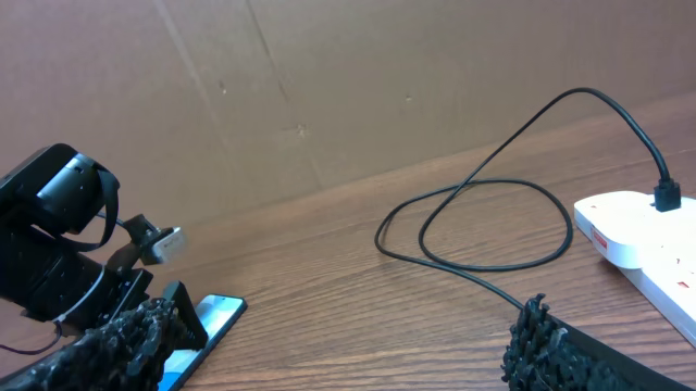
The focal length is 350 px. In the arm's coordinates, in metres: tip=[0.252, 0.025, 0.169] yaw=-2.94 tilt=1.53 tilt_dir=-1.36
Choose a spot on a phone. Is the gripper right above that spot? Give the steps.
Phone: pixel (221, 308)
Going straight down, the gripper lands: below the picture
Offset right in the picture ≈ -0.220 m
Offset up in the picture ≈ 0.244 m
Picture right, in the arm's axes = (cos(yaw), sin(yaw)) = (cos(-2.94), sin(-2.94)) = (-0.980, -0.200)
Picture up, in the arm's axes = (-sin(yaw), cos(yaw)) = (0.200, -0.980)
Move = offset right · picture right + offset up · picture up = -0.220 · (-0.980, -0.200) + 0.244 · (0.200, -0.980) = (0.264, -0.195) m
Goal = tip + move = (0.252, 0.025) + (0.264, -0.195) = (0.516, -0.170) m
Distance to move = √(0.264² + (-0.195)²) = 0.328 m
Lined up (within 0.02 m)? 0.328 ≥ 0.02, so no
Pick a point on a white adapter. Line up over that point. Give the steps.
White adapter: pixel (642, 237)
Going straight down, the gripper lands: below the picture
Offset right in the picture ≈ 0.180 m
Offset up in the picture ≈ 0.143 m
Picture right, in the arm's axes = (cos(yaw), sin(yaw)) = (cos(-2.94), sin(-2.94)) = (-0.980, -0.200)
Picture up, in the arm's axes = (-sin(yaw), cos(yaw)) = (0.200, -0.980)
Move = offset right · picture right + offset up · picture up = 0.180 · (-0.980, -0.200) + 0.143 · (0.200, -0.980) = (-0.148, -0.176) m
Goal = tip + move = (0.252, 0.025) + (-0.148, -0.176) = (0.104, -0.151) m
Distance to move = √((-0.148)² + (-0.176)²) = 0.230 m
Lined up before the move (within 0.02 m)? 0.230 ≥ 0.02, so no
